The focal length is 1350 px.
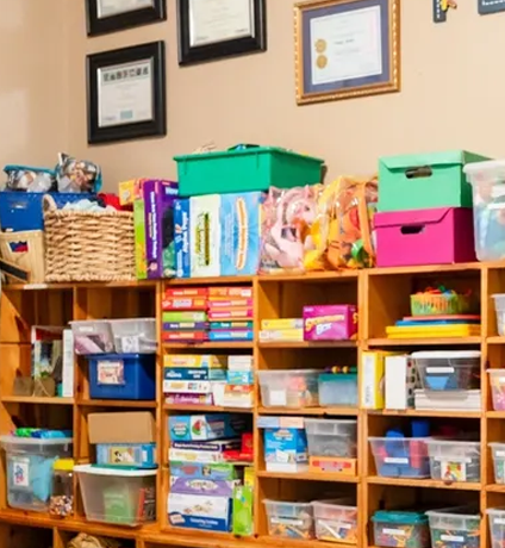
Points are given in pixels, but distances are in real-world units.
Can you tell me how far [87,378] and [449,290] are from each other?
4.52 feet

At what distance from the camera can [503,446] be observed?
3.63m

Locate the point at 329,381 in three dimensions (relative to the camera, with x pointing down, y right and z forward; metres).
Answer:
(0.32, 0.23, 4.00)

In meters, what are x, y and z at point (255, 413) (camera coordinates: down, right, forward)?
(0.43, 0.01, 4.10)

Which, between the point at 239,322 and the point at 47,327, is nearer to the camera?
the point at 239,322

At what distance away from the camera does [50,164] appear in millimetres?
5111

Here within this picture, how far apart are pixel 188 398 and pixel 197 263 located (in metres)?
0.43

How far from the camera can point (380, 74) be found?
14.2 ft

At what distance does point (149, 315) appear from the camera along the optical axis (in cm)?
480

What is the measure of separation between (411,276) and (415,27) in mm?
799

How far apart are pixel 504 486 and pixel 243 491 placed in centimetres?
88

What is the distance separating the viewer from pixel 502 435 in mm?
3692

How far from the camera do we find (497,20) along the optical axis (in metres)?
4.10

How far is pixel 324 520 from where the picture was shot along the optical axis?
398 cm

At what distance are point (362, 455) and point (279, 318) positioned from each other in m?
0.54

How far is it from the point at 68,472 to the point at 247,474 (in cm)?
74

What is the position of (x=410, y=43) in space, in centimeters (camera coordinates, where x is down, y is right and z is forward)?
(-71, 49, 429)

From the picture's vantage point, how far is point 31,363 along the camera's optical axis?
15.9 ft

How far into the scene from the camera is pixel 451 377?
12.1 ft

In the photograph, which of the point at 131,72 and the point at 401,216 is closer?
the point at 401,216

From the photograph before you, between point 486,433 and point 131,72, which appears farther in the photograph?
point 131,72
